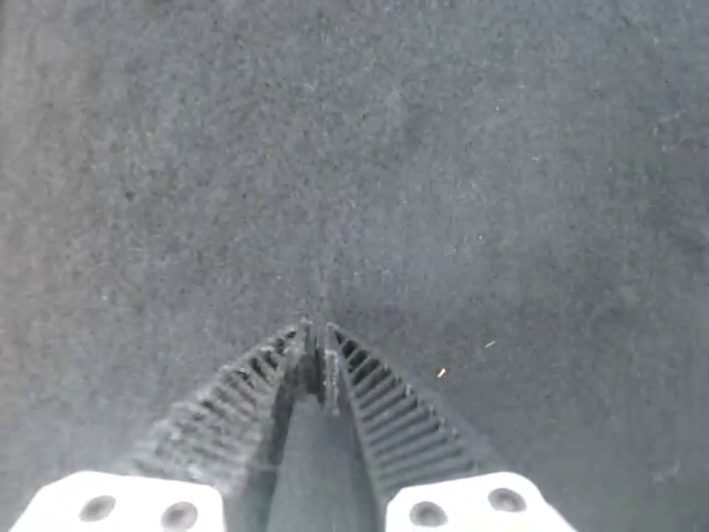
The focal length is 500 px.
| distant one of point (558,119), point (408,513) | point (558,119) |
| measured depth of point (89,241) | 13.4 centimetres |
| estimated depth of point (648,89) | 14.2 centimetres |
